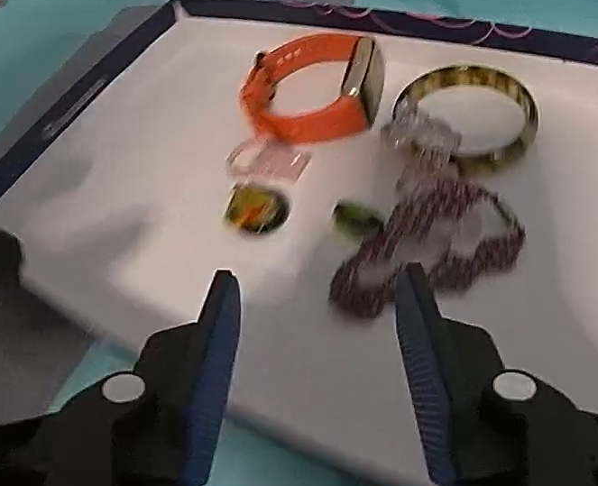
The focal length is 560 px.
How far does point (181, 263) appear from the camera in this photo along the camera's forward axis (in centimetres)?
21.6

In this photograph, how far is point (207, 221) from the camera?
0.741ft

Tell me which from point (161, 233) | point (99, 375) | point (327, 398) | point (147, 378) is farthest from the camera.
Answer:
point (161, 233)

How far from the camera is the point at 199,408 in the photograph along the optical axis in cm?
8.3

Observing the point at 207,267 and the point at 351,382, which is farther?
the point at 207,267

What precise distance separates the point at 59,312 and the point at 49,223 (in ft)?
0.179

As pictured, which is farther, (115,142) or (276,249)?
(115,142)

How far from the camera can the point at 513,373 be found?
0.082 m

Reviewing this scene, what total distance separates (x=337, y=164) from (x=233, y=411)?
11.7 centimetres

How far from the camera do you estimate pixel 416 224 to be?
0.622 feet

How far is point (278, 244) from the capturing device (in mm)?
210

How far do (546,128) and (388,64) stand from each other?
8.3cm

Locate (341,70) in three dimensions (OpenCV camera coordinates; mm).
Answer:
(21, -84, 261)

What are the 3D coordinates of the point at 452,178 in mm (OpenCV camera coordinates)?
(55, -22, 193)

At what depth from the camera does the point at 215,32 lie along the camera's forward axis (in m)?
0.300

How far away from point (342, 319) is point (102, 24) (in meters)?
0.304

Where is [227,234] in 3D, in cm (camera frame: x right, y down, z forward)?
(-2.8, -0.3, 21.9)

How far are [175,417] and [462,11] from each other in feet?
0.942

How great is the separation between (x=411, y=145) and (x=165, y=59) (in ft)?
0.561

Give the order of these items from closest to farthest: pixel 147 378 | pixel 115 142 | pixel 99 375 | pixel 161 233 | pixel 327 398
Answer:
pixel 147 378, pixel 327 398, pixel 99 375, pixel 161 233, pixel 115 142

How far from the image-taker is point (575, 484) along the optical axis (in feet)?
0.197

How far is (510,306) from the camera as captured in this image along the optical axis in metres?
0.172

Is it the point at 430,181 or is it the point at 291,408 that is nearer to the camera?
the point at 291,408
